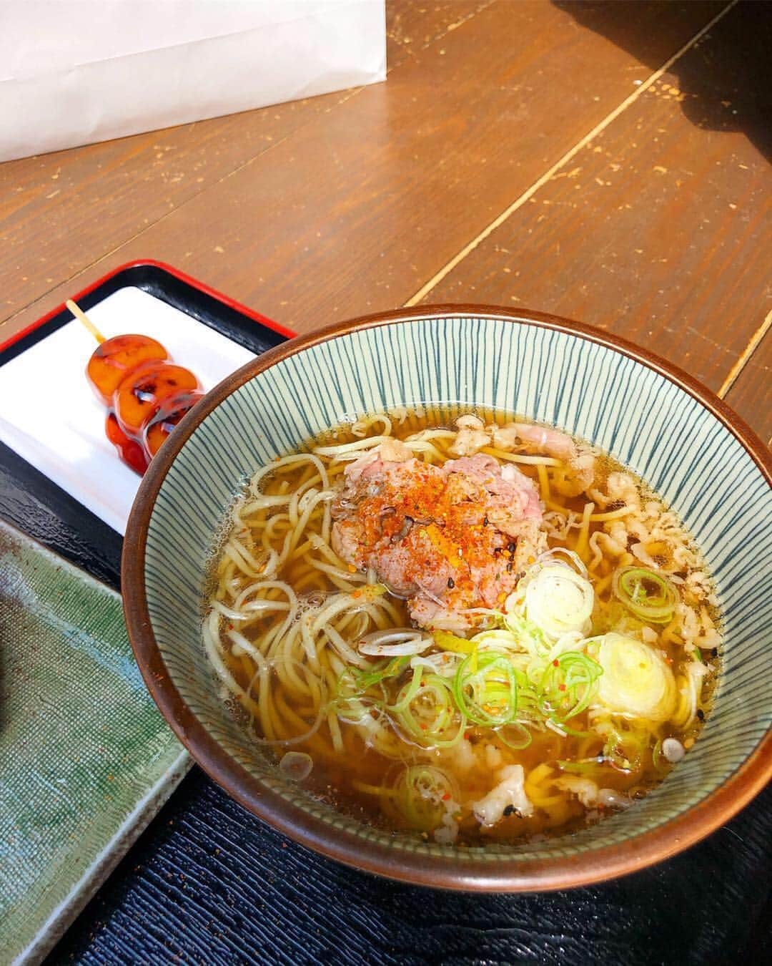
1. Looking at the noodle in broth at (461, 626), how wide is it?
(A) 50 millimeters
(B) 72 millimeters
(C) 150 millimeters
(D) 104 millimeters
(C)
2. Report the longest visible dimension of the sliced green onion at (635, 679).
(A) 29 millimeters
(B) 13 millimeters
(A)
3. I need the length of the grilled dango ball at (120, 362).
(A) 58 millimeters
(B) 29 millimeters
(B)
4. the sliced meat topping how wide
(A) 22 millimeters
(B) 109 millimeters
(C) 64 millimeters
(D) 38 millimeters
(C)
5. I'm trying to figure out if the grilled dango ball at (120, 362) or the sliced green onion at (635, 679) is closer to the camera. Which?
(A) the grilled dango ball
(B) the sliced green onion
(B)
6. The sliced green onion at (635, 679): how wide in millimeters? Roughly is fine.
20 millimeters
